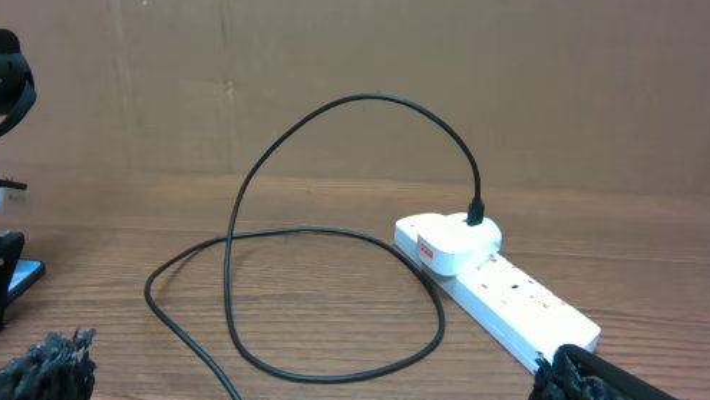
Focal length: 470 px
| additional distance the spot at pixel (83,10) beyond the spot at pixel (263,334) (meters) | 0.196 |
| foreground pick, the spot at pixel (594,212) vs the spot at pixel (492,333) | spot at pixel (492,333) |
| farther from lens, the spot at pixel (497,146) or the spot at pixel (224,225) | spot at pixel (497,146) |
